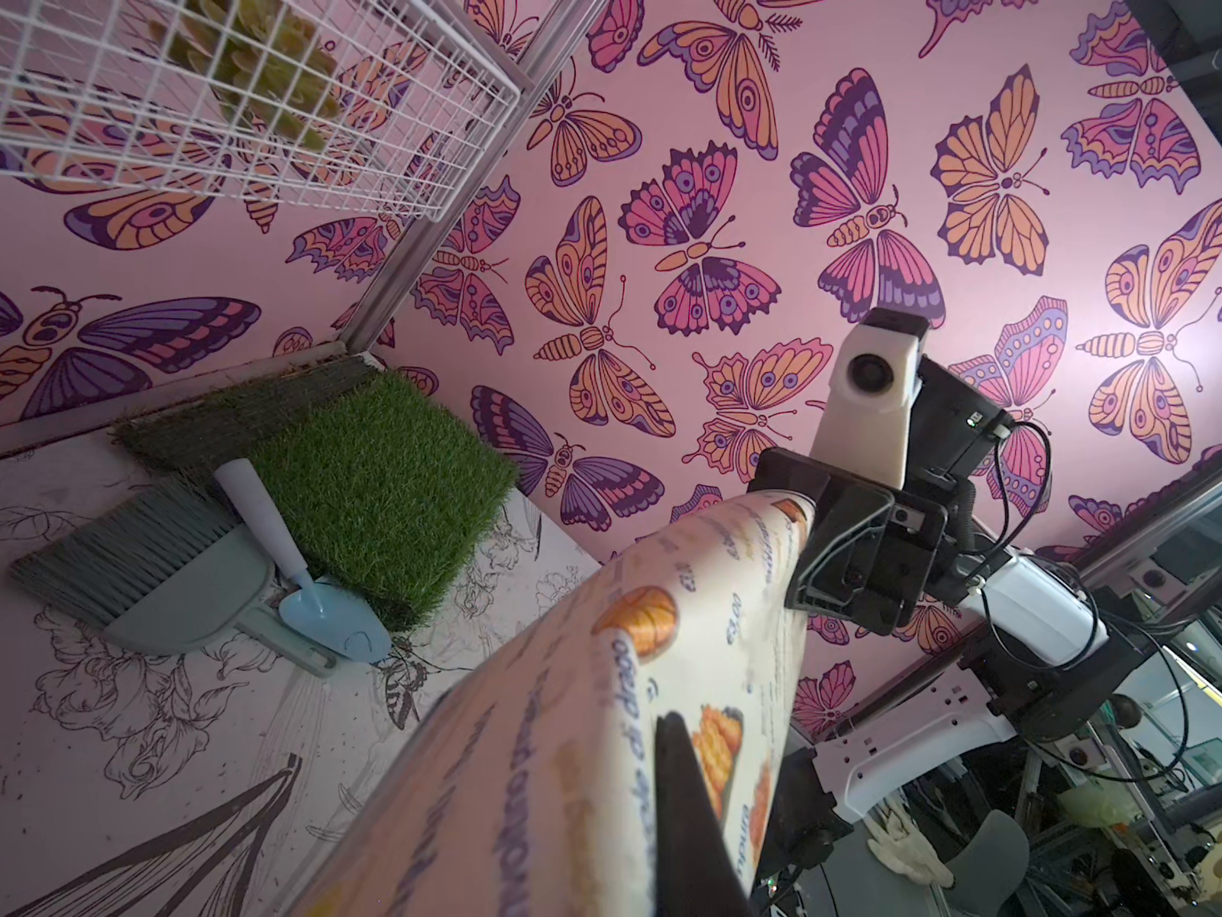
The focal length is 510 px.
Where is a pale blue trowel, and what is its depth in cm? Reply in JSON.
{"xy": [327, 613], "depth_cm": 43.9}
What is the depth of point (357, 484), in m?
0.539
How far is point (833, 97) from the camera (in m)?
0.637
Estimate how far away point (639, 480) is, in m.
0.818
